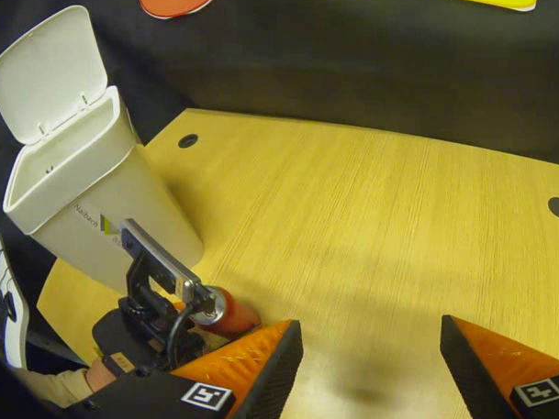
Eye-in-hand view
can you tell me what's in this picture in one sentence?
a light wood-grain table with an open white bin on the left, a second hand-held gripper holding a reddish cylindrical item next to it, and two orange and black gripper fingers at the bottom edge.

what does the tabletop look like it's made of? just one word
wood

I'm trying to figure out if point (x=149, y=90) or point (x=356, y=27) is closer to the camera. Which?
Point (x=356, y=27)

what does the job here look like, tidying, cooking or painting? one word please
tidying

